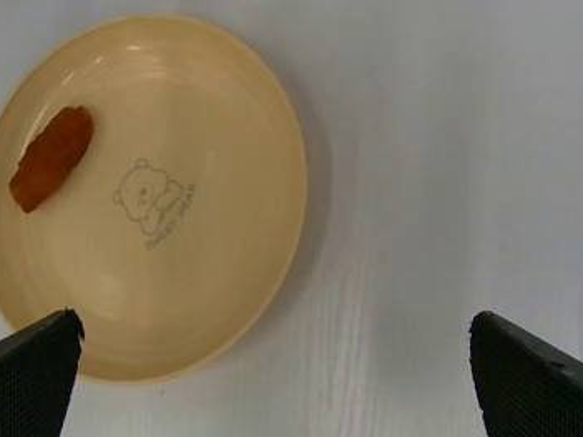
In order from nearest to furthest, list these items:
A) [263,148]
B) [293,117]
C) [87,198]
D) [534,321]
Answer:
[534,321], [293,117], [263,148], [87,198]

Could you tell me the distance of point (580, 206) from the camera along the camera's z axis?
0.987ft

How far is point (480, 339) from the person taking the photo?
141mm

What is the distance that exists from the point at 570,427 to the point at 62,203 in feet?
1.093

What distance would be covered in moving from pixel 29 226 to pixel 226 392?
0.504ft

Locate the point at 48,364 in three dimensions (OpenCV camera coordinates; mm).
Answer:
(-49, 29, 129)

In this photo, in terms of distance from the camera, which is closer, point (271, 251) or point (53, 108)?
point (271, 251)

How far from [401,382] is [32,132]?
9.96 inches

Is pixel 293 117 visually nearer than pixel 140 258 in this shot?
Yes

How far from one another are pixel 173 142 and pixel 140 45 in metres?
0.058

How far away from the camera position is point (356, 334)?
32.2 centimetres

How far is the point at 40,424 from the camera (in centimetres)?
12.4

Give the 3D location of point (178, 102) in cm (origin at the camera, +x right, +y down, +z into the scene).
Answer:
(-6.3, -6.5, 36.3)

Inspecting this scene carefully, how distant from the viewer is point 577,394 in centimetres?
9.5

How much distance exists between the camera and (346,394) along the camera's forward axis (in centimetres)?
32.0

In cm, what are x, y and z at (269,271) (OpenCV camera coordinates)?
(-1.1, 2.7, 32.7)

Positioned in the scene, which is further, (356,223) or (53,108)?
(53,108)

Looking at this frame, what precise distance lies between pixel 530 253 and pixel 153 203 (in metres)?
0.198

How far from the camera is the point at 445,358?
309 mm

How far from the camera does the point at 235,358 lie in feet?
1.111

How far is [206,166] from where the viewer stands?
354 millimetres

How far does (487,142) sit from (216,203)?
0.142m

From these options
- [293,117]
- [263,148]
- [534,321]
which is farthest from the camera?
[263,148]
